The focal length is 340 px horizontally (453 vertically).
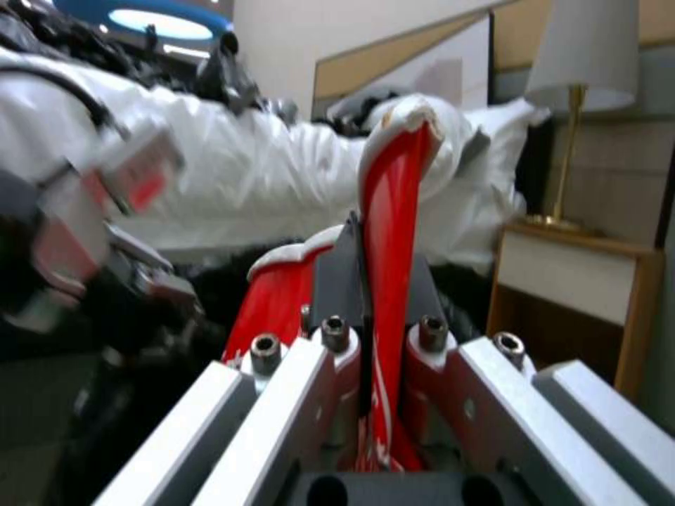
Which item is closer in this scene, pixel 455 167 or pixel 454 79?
pixel 455 167

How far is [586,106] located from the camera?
3.790ft

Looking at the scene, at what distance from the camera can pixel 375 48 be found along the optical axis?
211.1cm

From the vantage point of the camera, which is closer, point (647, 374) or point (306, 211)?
point (306, 211)

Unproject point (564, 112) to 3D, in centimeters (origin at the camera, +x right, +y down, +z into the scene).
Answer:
(81.9, -38.7, 124.3)

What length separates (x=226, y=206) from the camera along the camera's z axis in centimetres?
62.9

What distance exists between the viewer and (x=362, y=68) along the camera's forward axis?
2213 mm

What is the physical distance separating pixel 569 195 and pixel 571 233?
0.30 m

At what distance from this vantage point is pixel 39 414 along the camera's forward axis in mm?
640

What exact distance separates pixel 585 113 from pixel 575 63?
257 mm

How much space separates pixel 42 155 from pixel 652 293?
1.47 meters

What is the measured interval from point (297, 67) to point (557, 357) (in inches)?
92.15

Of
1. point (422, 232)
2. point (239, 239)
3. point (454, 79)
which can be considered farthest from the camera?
point (454, 79)

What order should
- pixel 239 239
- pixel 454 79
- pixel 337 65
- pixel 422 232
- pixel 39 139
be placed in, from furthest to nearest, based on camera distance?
pixel 337 65
pixel 454 79
pixel 422 232
pixel 239 239
pixel 39 139

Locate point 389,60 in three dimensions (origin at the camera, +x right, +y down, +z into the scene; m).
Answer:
(0.299, -0.857, 2.017)

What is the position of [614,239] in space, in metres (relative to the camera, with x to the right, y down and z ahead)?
(0.931, -0.039, 1.152)

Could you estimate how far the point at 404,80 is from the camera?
1834 millimetres

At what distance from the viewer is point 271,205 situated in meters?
0.67

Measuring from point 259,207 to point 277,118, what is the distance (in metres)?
0.16

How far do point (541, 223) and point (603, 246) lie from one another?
185 mm

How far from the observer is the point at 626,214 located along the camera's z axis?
3.693ft

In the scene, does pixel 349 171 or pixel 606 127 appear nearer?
pixel 349 171

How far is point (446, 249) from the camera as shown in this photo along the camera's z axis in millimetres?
1027
